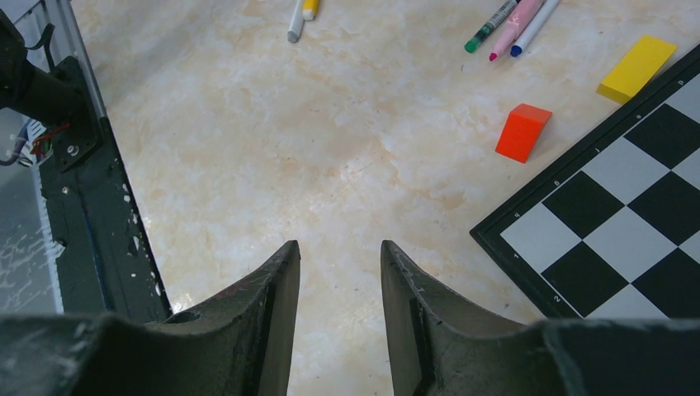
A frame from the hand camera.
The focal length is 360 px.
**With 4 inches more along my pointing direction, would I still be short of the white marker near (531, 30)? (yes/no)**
yes

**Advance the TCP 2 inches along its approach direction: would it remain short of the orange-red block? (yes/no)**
yes

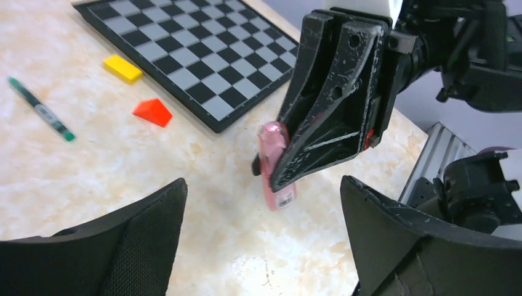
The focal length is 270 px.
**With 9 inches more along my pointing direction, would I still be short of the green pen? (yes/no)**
no

